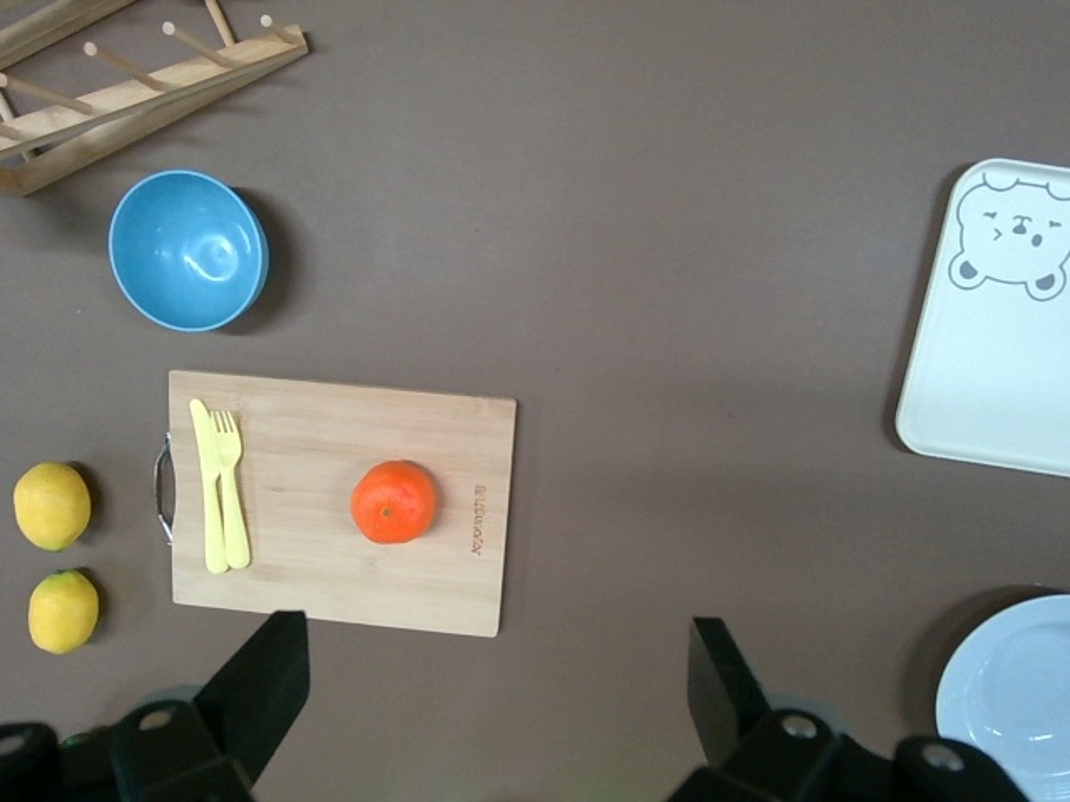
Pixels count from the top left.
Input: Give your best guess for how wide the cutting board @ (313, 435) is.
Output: 326 mm.
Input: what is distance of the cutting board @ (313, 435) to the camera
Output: 616 mm.
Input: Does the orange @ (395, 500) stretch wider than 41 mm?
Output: Yep.
